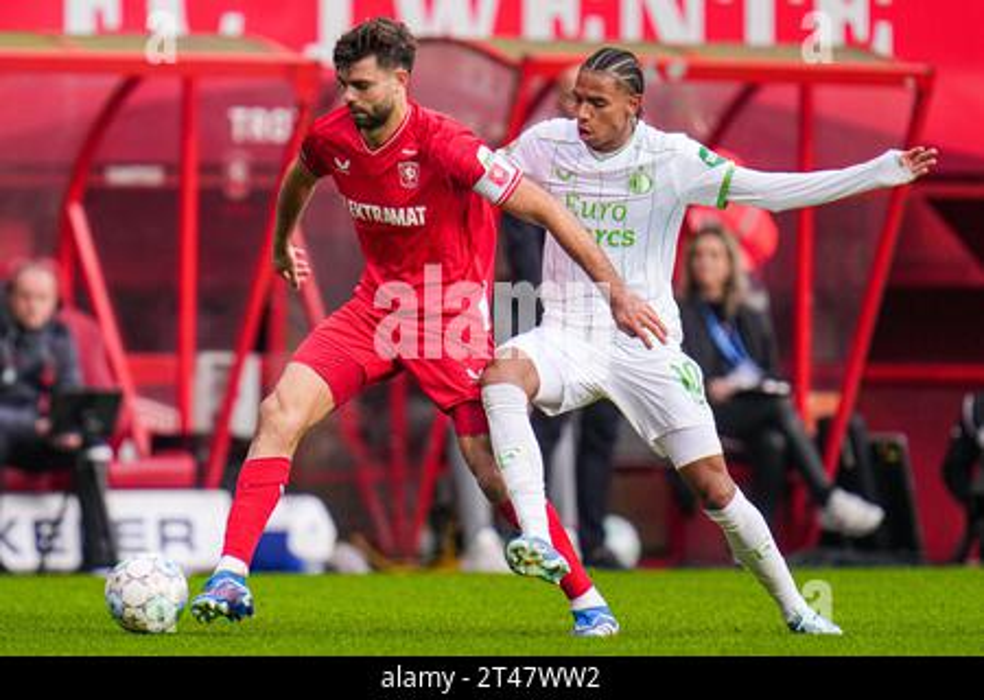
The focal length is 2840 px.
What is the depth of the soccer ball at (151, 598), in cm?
950.8
